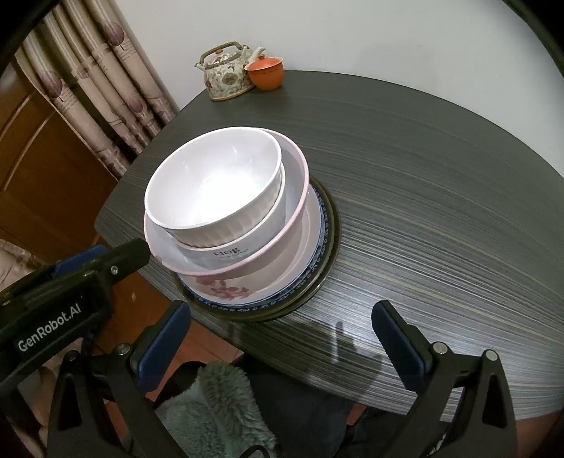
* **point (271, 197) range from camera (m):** 0.147
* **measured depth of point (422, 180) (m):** 0.241
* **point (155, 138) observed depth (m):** 0.457
